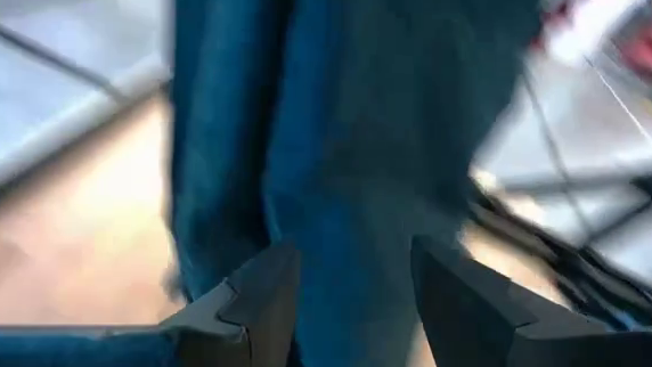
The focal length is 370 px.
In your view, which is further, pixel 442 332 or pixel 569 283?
pixel 569 283

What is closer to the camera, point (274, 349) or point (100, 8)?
point (274, 349)

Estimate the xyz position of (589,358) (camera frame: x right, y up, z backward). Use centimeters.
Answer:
(3.1, -2.1, -4.4)

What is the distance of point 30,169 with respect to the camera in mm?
389

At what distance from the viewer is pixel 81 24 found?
6.655 ft

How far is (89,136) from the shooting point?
45.7cm

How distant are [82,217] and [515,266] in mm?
628

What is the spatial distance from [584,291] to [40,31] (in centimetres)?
248.3

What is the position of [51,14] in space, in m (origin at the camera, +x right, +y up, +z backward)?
(-1.531, 0.945, -1.995)

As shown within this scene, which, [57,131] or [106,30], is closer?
[57,131]

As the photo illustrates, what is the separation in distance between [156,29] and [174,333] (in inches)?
106.06

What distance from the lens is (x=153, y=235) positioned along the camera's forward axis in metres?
0.41

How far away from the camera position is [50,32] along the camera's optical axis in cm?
188.4

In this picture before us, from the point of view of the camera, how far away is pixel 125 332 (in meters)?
0.04

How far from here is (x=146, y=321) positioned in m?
0.34

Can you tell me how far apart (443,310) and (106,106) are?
1.825 ft

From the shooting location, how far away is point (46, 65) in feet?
5.62
